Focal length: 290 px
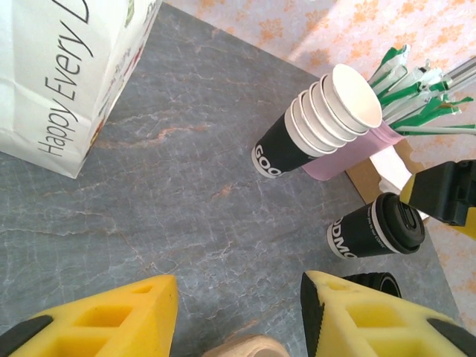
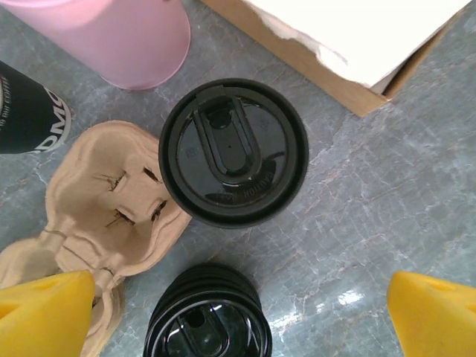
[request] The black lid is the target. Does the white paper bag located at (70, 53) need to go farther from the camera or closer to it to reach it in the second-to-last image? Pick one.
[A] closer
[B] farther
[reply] B
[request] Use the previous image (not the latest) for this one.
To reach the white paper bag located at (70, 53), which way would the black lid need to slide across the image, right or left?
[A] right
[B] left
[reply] B
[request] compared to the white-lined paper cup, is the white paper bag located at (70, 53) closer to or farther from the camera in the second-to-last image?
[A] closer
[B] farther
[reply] A
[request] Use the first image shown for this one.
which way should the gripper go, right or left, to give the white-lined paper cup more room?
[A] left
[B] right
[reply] A
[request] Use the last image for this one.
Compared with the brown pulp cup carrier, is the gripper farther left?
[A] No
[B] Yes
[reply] A
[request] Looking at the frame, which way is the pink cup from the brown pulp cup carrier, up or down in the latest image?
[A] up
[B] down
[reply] A
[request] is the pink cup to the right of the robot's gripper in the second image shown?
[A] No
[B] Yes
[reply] A
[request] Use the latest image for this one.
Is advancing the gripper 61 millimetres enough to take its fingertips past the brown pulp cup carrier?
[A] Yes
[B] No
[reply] B
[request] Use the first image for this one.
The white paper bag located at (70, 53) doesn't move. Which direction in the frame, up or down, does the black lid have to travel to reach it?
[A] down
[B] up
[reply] B
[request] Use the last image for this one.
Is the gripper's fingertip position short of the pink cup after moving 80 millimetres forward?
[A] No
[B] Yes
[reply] B
